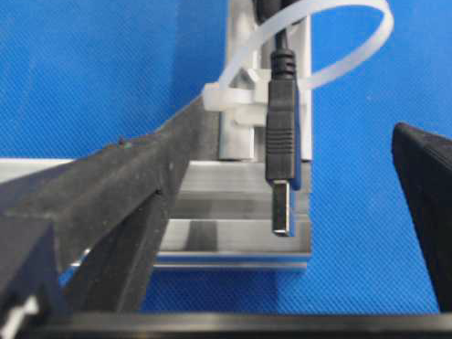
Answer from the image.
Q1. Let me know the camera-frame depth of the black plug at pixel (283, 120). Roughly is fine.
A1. 164 mm

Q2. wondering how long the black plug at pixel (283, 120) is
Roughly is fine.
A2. 55 mm

